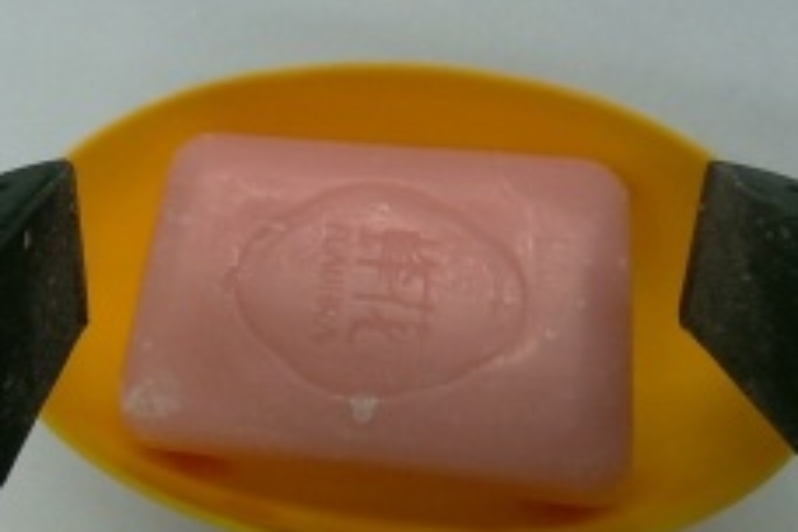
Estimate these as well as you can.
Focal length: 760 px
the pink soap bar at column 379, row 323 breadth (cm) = 4.9
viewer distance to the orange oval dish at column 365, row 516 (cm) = 11.3
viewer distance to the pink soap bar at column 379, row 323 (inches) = 4.5
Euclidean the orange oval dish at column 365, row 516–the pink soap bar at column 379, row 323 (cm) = 2.9
